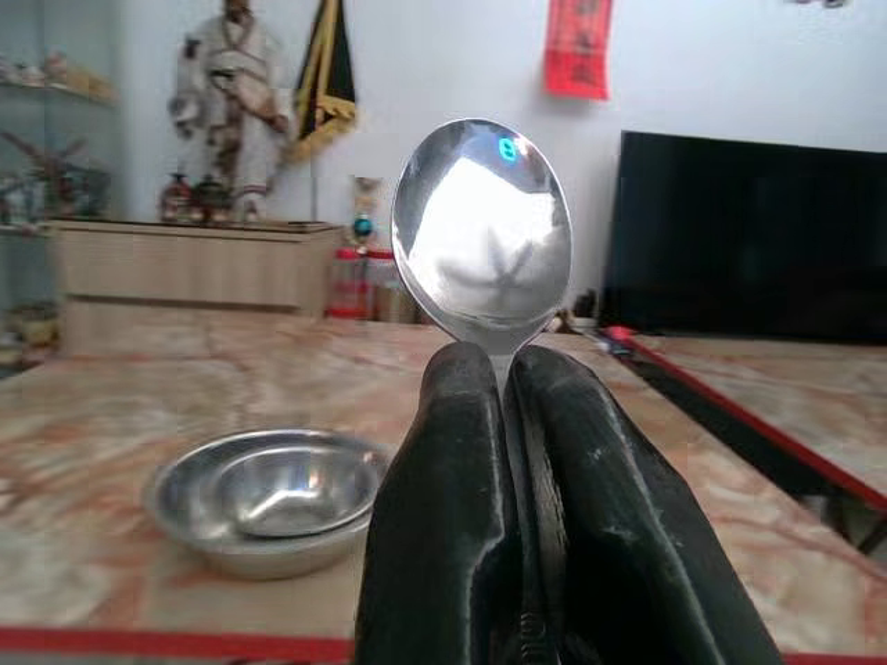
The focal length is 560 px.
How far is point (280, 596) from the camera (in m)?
0.334
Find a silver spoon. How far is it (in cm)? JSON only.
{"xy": [481, 234], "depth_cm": 12.1}
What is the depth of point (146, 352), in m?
0.837
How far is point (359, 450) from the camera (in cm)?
43.4
